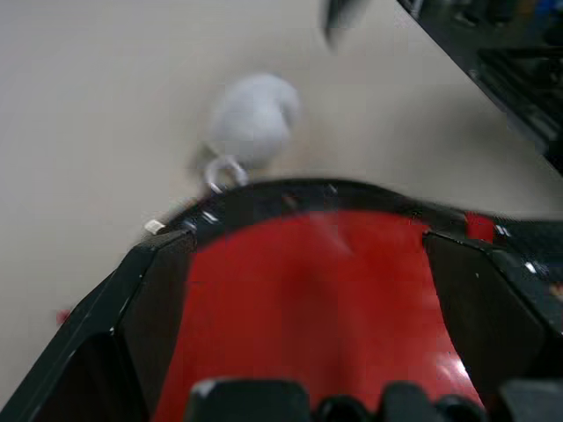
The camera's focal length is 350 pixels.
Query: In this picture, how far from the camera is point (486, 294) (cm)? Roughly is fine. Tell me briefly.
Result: Point (486, 294) is at a depth of 7 cm.
